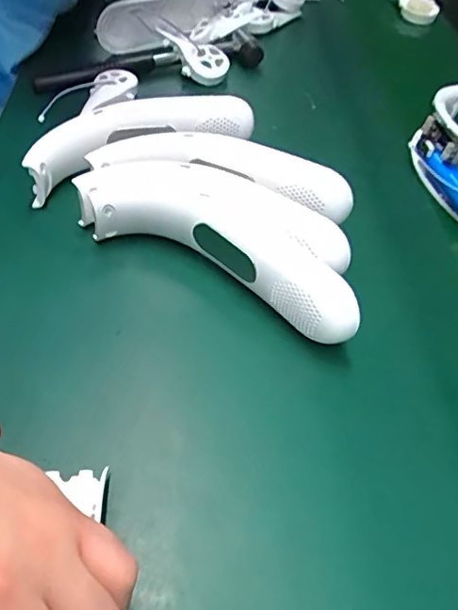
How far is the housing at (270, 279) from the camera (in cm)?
36.6
